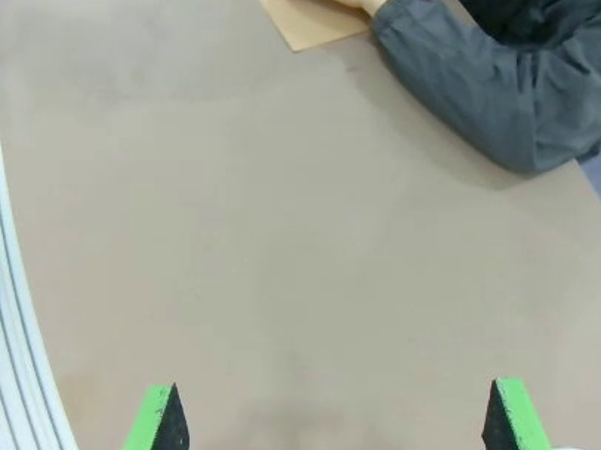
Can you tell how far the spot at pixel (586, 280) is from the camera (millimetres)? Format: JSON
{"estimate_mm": 501}
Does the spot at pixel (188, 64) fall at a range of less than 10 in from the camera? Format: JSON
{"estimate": false}
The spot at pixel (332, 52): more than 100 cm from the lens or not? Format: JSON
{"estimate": false}
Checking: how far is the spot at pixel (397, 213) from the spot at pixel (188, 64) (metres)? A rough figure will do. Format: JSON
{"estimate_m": 0.29}
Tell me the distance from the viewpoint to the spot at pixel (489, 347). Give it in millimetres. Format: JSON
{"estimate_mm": 473}
